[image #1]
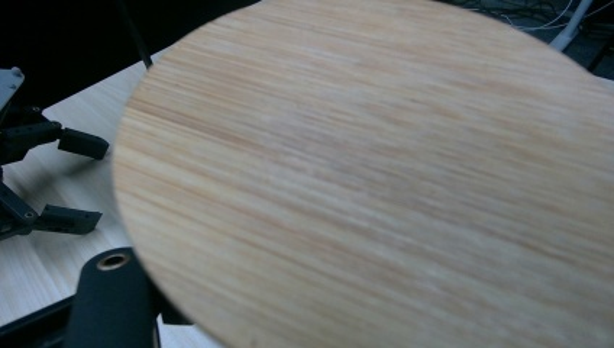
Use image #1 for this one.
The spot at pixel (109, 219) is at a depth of twenty-eight centimetres.
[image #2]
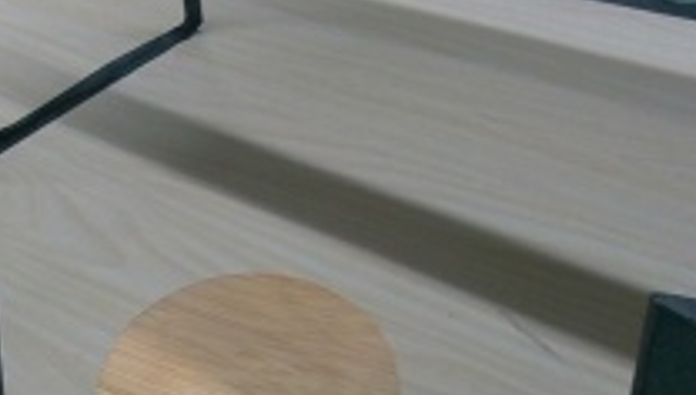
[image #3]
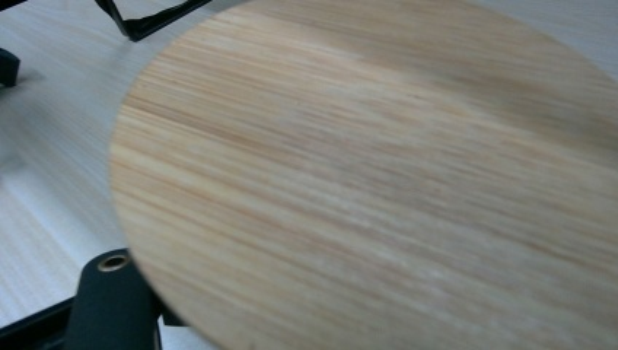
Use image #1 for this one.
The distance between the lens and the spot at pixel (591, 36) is one hundred fifty-six centimetres.
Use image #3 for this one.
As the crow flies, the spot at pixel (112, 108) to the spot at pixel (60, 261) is eleven centimetres.
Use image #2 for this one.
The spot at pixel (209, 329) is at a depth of seventeen centimetres.
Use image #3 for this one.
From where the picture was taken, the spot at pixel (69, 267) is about fourteen centimetres away.
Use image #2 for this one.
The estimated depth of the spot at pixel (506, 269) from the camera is thirty-one centimetres.
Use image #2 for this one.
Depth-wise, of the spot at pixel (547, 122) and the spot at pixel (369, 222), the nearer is the spot at pixel (369, 222).
